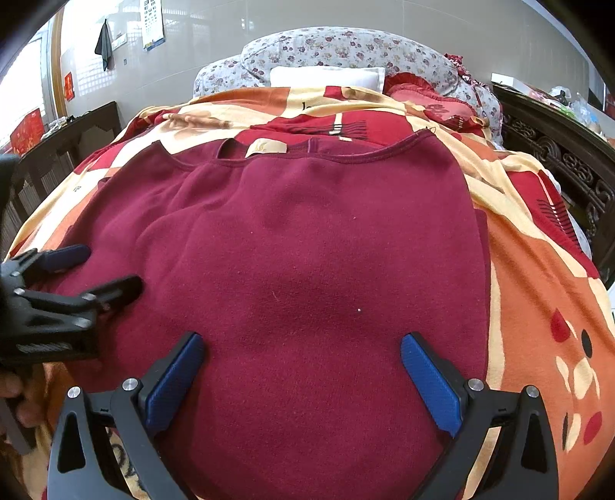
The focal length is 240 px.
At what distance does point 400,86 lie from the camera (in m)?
0.61

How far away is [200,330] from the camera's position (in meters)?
0.12

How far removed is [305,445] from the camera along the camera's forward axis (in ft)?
0.26

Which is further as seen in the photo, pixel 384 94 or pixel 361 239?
pixel 384 94

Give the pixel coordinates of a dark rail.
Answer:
[57,154]

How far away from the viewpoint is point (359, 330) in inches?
4.37

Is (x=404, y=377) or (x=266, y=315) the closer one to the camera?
(x=404, y=377)

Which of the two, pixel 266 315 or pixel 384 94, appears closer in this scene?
pixel 266 315

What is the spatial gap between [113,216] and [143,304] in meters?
0.13

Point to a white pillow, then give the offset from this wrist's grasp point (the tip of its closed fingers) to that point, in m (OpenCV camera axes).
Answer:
(327, 77), offset (0.083, -0.675, 0.482)

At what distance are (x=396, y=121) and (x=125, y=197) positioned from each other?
411 mm

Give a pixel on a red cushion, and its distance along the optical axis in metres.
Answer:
(422, 95), 0.593 metres

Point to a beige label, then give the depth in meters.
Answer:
(267, 148), 0.209 meters

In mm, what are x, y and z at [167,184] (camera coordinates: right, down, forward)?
(-145, -88, 213)

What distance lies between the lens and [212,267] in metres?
0.14

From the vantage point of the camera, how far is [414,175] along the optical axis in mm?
159

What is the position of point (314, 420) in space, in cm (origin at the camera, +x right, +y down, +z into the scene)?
(0.5, 6.7, 8.7)

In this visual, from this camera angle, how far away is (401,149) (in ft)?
0.53

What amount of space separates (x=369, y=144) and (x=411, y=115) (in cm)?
27.9

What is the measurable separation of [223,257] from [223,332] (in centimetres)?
4.7

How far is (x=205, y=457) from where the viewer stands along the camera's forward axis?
7.4cm
